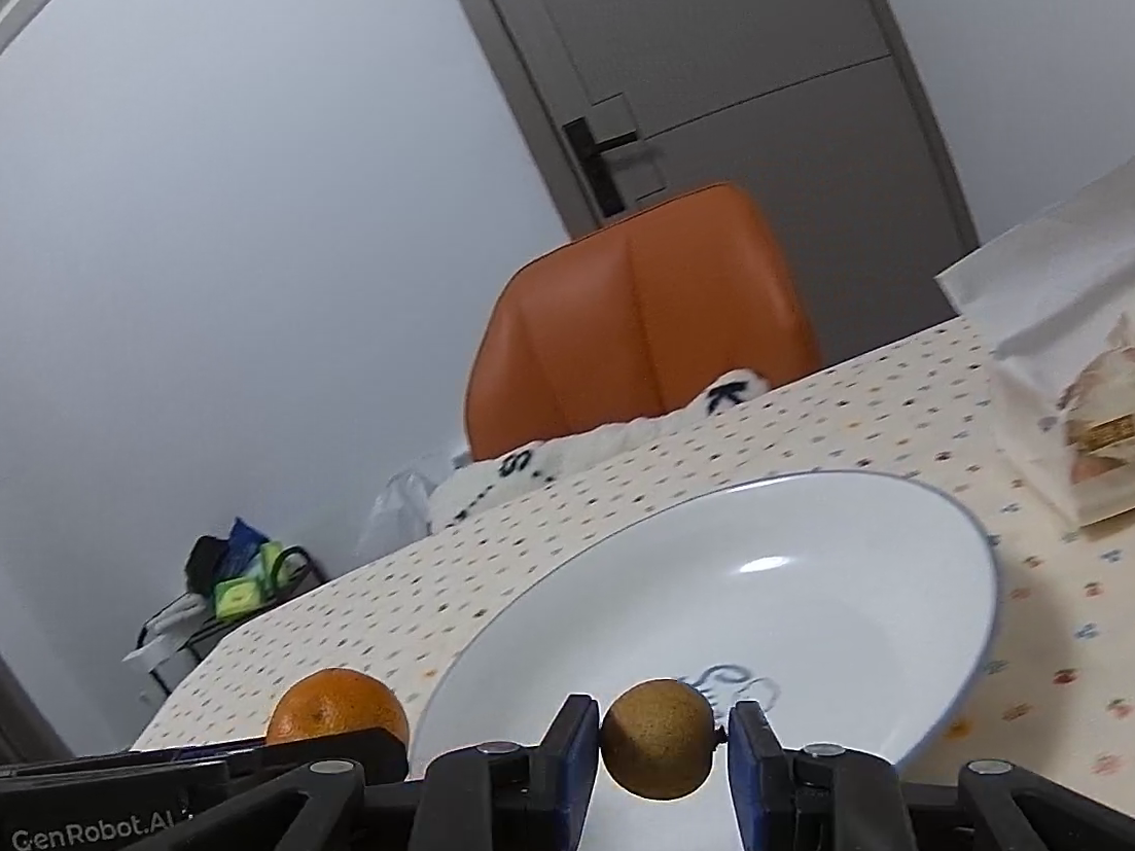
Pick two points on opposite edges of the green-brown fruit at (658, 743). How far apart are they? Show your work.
Physical span ≈ 2.1 cm
Endpoints: (658, 679), (658, 800)
Apparent span = 800 - 679 = 121 px
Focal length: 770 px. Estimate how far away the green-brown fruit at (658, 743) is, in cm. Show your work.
Distance = focal length × physical span / apparent span = 770 × 2.1 / 121 = 13.4 cm
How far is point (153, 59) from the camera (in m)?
1.38
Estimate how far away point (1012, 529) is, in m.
0.29
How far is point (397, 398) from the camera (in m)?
1.79
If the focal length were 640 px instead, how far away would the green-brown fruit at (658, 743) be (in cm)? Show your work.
Distance = focal length × physical span / apparent span = 640 × 2.1 / 121 = 11.1 cm
